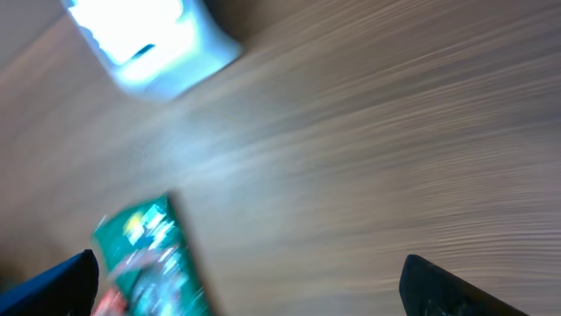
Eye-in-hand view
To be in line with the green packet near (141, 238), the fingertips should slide 5 inches to the left.
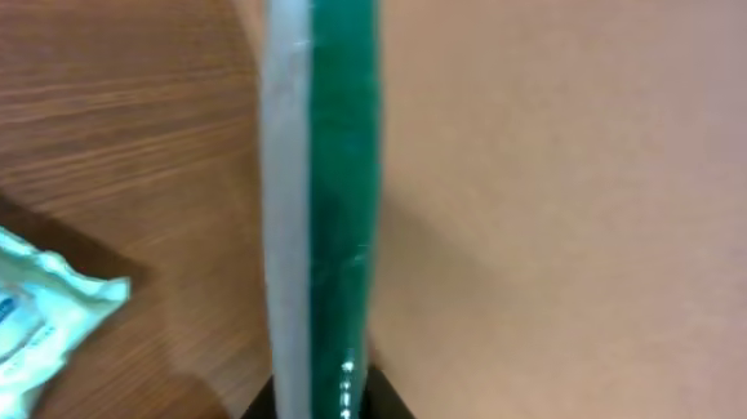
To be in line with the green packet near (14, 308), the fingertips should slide 4 inches to the left.
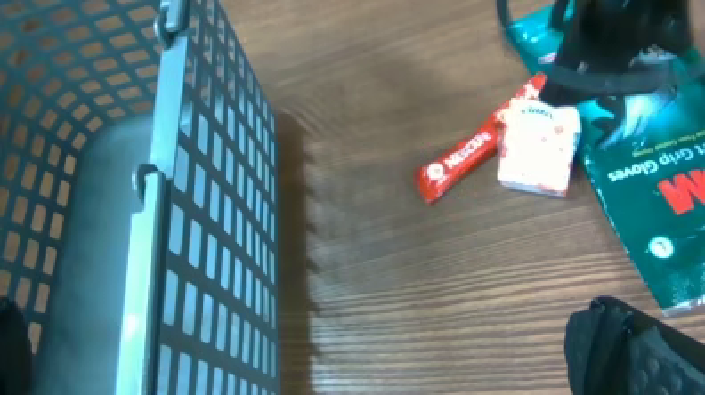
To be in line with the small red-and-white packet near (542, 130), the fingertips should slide 8 inches to the right.
